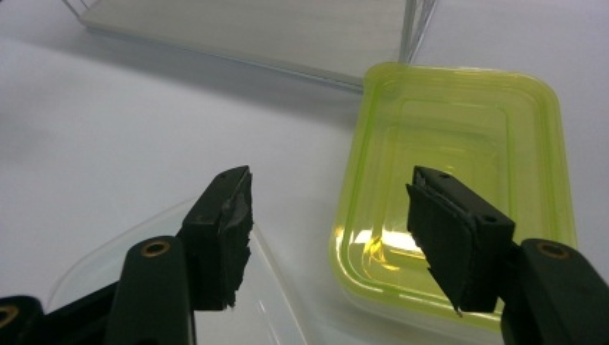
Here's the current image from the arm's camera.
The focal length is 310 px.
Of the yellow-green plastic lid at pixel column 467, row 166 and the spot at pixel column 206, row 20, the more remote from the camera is the spot at pixel column 206, row 20.
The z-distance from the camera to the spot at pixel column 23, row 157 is 29.8 centimetres.
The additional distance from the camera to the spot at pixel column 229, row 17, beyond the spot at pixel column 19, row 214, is 6.1 centimetres.
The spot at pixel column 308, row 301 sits 19.9 centimetres from the camera.
